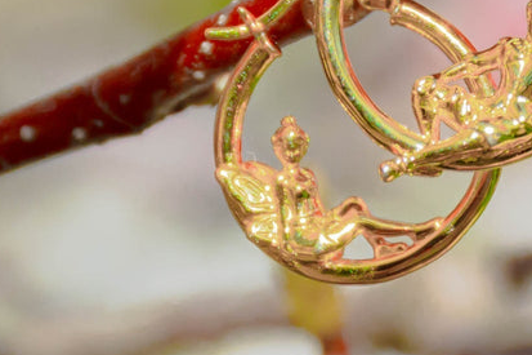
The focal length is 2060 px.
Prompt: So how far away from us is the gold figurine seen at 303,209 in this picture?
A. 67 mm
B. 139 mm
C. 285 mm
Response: B

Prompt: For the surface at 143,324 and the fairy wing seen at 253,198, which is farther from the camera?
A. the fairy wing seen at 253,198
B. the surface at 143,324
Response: B

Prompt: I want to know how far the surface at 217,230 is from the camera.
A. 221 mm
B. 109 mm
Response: A

